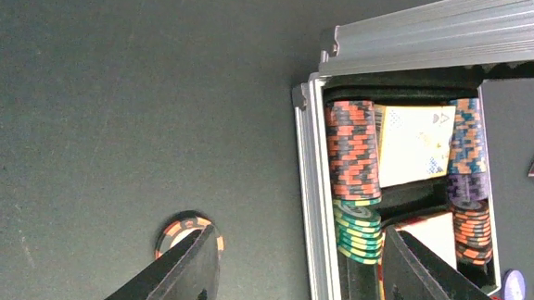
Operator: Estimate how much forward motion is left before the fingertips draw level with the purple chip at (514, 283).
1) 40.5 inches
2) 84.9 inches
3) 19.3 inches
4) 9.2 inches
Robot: 4)
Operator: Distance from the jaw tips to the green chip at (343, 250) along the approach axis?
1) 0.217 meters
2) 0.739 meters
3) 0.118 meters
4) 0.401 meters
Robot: 3)
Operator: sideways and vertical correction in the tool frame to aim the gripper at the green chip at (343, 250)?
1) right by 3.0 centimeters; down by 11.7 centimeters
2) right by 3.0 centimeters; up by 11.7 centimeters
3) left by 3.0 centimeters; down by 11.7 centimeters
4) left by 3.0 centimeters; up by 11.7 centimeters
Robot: 1)
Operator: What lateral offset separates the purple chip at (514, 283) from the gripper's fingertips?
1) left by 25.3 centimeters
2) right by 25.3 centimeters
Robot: 2)
